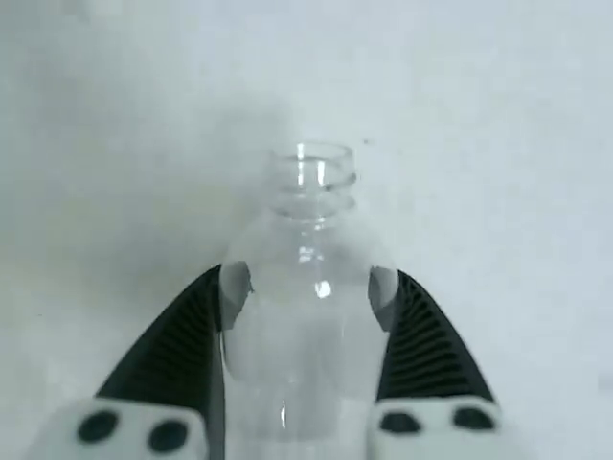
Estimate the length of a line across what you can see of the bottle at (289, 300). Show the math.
True span ≈ 4.8 cm
Opposite edges: (220, 300), (394, 300)
Apparent span = 394 - 220 = 174 px
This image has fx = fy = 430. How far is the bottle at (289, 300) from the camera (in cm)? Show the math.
Depth = focal length * true span / apparent span = 430 * 4.8 / 174 = 11.9 cm
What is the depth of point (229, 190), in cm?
12.4
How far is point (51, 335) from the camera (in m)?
0.138
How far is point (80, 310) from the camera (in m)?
0.136
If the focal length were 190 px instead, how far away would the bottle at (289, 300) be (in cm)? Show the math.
Depth = focal length * true span / apparent span = 190 * 4.8 / 174 = 5.2 cm
